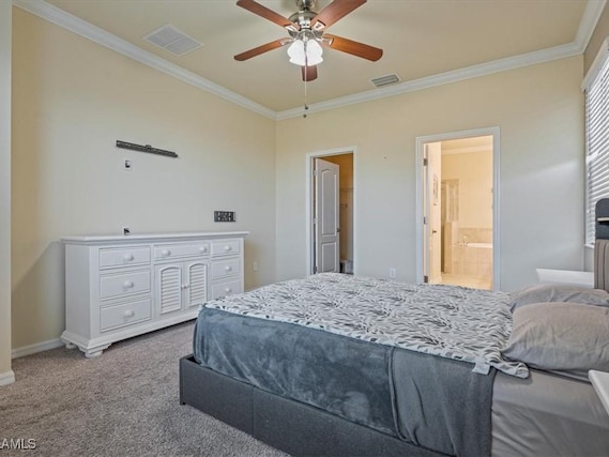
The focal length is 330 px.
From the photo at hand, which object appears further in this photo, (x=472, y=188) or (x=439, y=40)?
(x=472, y=188)

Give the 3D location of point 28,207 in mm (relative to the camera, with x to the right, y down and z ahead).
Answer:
(-2179, -169, 2572)

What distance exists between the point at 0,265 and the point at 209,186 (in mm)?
2262

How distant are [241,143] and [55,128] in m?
2.23

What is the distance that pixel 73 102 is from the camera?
2.83m

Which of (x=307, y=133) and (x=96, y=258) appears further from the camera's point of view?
(x=307, y=133)

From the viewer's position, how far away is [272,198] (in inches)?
202

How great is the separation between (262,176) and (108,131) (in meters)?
2.24

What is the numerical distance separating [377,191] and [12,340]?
12.8 ft

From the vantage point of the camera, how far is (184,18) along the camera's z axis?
9.02ft

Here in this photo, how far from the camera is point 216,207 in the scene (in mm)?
4197

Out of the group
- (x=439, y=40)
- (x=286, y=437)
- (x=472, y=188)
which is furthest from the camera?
(x=472, y=188)

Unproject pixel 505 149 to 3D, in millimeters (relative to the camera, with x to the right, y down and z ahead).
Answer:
(2158, -850, 3487)

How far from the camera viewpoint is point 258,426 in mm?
1536

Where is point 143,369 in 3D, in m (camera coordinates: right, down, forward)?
(-1.15, 1.01, 2.34)

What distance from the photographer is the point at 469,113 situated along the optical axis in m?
3.68

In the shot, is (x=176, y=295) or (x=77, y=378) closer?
(x=77, y=378)

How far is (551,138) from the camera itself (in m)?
3.26

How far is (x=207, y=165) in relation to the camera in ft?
13.3

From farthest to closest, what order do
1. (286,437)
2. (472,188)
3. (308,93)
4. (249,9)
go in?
(472,188), (308,93), (249,9), (286,437)

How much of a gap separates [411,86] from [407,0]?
157cm

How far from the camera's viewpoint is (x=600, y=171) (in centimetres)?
271

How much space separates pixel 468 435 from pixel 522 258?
2.94 metres
